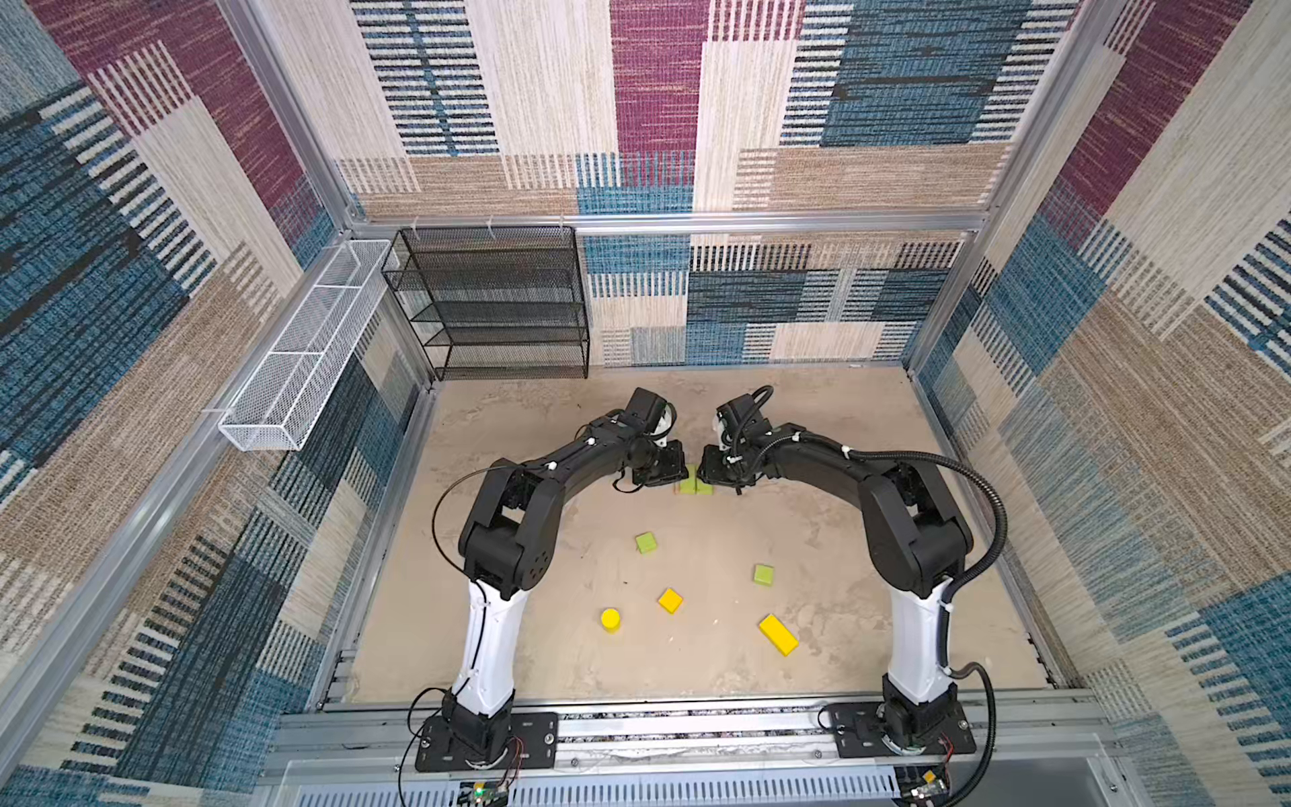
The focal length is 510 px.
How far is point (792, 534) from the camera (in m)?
0.959
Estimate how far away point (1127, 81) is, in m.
0.697
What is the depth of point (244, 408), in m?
0.672
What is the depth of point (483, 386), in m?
1.213
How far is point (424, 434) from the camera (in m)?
1.148
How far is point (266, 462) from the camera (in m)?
0.752
